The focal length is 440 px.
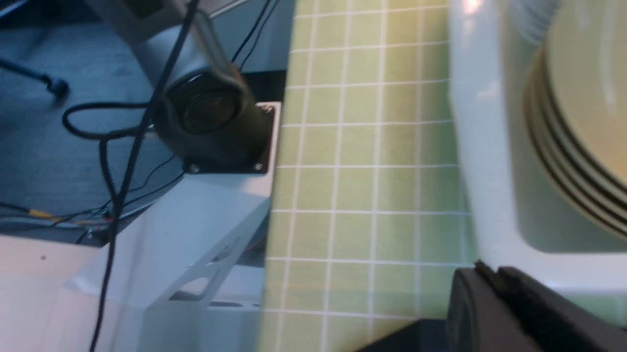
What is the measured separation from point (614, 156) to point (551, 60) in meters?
0.072

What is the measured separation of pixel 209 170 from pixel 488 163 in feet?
0.978

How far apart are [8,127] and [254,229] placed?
1376 mm

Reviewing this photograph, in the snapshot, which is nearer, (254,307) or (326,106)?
(326,106)

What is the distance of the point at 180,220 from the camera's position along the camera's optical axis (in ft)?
1.593

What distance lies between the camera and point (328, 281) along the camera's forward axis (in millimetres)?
400

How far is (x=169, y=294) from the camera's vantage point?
1.714 ft

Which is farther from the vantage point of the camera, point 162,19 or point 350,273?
point 350,273

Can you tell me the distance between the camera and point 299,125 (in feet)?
1.525

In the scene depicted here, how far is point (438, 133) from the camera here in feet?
1.420

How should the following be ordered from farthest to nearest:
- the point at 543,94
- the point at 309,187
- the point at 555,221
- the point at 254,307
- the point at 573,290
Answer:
the point at 254,307 → the point at 309,187 → the point at 555,221 → the point at 543,94 → the point at 573,290

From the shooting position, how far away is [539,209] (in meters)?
0.386

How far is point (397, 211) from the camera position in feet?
1.352

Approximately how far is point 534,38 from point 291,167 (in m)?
0.259

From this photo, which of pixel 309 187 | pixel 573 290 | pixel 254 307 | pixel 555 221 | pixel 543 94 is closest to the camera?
pixel 573 290

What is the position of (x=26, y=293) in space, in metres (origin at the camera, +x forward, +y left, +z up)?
(0.516, 0.343, -0.127)

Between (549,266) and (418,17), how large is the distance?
336 mm

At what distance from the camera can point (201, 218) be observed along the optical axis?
47.9cm

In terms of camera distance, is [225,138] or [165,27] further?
[225,138]

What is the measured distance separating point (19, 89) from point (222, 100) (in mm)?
1505

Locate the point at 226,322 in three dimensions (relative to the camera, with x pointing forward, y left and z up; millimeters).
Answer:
(662, 142, -207)

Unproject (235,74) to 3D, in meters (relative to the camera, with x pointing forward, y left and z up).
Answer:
(0.378, 0.073, 0.094)

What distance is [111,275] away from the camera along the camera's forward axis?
0.524 m
